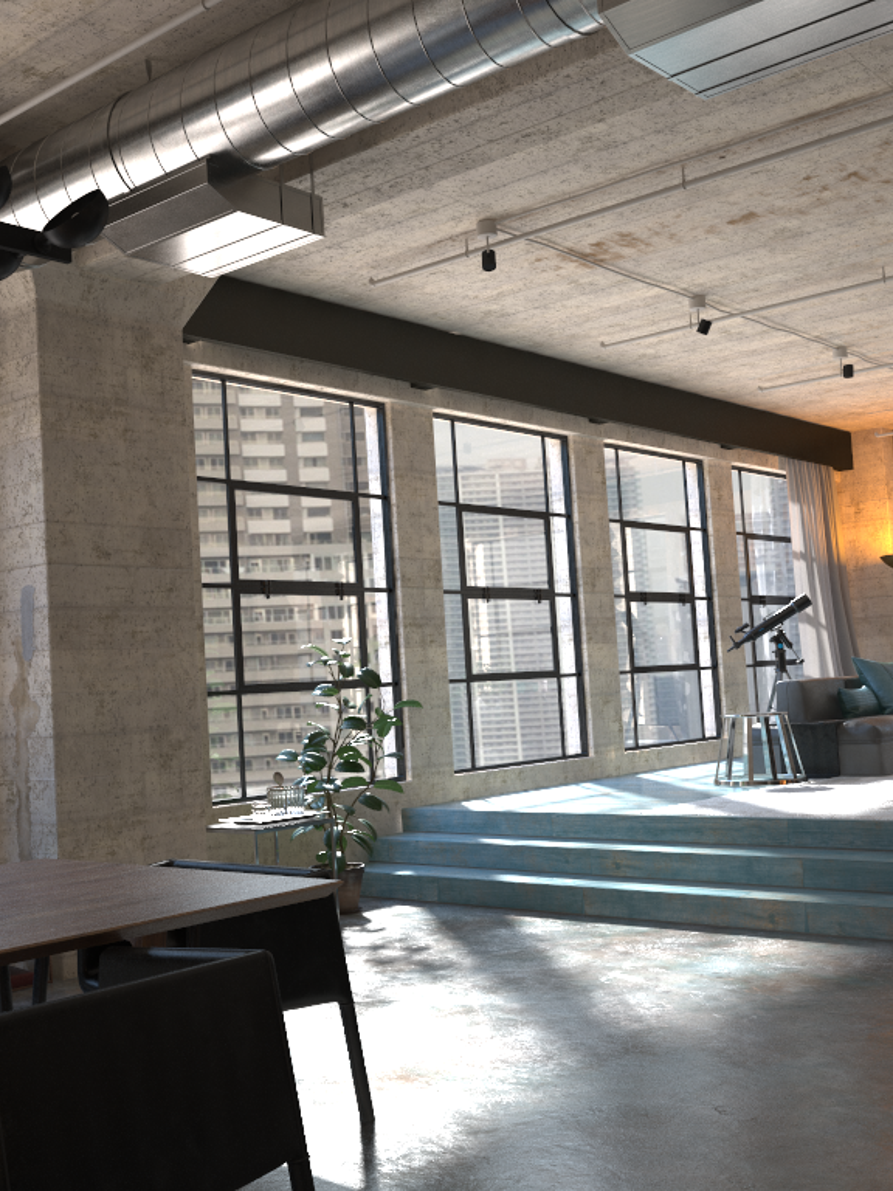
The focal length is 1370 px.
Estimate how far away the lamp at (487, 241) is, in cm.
725.1
